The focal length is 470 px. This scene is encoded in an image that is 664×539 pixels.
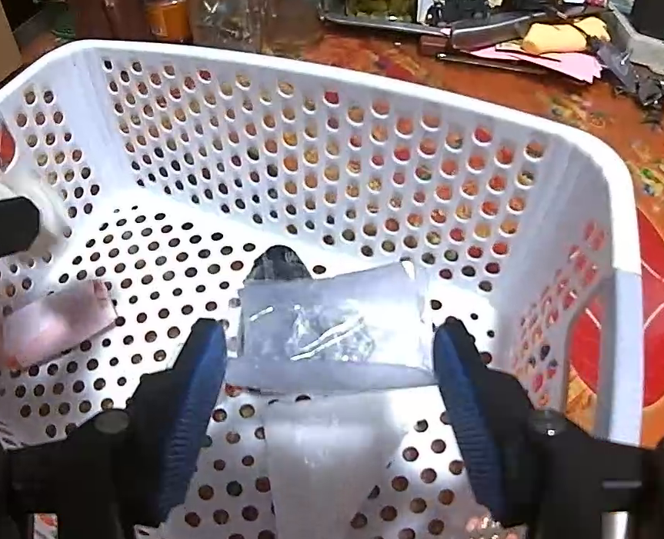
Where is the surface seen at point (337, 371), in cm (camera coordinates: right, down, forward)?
(0.2, 3.0, 13.5)

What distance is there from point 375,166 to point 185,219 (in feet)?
0.454

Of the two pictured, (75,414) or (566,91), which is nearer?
(75,414)

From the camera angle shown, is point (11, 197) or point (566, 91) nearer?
point (11, 197)

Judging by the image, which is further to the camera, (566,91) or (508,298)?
(566,91)

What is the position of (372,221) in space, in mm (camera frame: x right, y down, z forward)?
(21, -25, 252)

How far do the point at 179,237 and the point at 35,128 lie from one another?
11.4cm

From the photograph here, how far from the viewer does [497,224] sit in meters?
0.218

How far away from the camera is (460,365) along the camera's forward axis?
0.331 ft

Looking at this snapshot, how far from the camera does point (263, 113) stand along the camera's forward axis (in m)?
0.225

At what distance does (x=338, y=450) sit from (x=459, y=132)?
148 millimetres

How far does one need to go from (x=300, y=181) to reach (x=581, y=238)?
0.477 ft

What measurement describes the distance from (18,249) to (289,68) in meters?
0.139

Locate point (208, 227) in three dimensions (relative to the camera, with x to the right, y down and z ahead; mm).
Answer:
(-79, -26, 293)

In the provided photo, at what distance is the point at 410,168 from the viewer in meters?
0.217

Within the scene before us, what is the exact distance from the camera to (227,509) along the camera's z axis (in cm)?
19.6

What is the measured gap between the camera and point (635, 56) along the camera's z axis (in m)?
0.423

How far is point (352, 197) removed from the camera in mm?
245

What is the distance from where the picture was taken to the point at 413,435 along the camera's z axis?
0.215 meters

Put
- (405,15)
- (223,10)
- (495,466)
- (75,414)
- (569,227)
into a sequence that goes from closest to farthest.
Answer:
(495,466), (569,227), (75,414), (223,10), (405,15)

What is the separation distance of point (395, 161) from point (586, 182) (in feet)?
0.293

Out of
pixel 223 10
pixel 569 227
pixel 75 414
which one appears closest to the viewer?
pixel 569 227

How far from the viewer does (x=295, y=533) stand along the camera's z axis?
0.187 m
